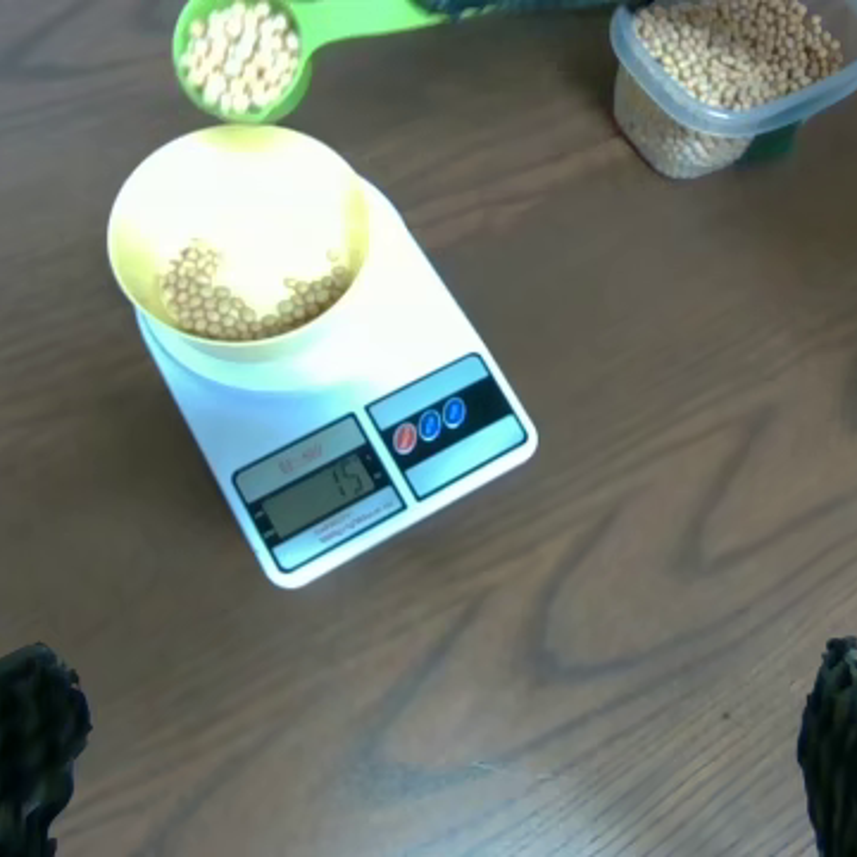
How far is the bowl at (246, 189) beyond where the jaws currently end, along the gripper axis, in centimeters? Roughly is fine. 33 centimeters
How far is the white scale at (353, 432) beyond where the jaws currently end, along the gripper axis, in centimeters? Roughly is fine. 27 centimeters
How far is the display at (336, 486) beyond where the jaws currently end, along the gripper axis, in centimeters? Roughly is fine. 25 centimeters
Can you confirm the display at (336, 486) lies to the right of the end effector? No
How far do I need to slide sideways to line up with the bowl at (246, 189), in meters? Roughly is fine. Left by 0.10 meters
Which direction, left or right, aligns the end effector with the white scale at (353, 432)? Left
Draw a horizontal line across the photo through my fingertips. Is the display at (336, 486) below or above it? Above
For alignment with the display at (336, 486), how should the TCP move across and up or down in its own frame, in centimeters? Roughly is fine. Left by 6 centimeters / down by 12 centimeters
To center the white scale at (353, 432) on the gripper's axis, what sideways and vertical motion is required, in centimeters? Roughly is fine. Left by 5 centimeters / down by 10 centimeters
